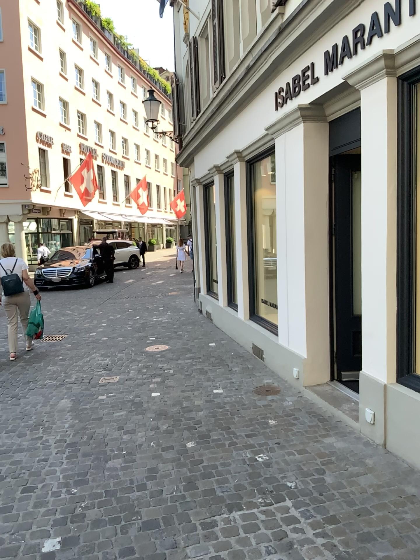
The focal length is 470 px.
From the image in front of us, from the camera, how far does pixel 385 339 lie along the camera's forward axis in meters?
3.19

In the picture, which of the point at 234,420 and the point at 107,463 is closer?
the point at 107,463

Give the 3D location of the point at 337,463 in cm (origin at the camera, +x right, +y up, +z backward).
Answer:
(83, -123, -309)

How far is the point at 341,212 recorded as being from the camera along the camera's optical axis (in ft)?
14.7

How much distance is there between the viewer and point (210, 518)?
2.58m

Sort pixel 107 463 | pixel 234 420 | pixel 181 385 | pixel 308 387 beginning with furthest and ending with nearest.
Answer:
1. pixel 181 385
2. pixel 308 387
3. pixel 234 420
4. pixel 107 463

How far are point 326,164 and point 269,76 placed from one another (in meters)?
1.26

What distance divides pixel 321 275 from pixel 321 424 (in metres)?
1.39

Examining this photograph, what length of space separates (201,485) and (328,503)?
77 cm

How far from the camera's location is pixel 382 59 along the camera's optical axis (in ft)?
10.0

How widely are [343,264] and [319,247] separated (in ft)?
1.07

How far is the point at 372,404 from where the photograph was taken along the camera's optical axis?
3.40 metres

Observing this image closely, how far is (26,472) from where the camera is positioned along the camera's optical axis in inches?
128

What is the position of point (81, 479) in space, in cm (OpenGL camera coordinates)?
(-87, -134, -311)

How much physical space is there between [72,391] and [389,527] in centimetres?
346

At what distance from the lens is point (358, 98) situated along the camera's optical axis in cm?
345

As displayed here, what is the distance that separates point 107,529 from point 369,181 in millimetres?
2733

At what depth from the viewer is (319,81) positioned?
3850mm

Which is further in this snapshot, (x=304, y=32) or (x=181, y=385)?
(x=181, y=385)

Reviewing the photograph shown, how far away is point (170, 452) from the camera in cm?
338

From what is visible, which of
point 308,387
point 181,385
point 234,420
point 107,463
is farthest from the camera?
point 181,385

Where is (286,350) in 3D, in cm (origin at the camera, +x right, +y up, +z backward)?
(79, -75, -486)

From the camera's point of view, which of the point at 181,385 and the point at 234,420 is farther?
the point at 181,385
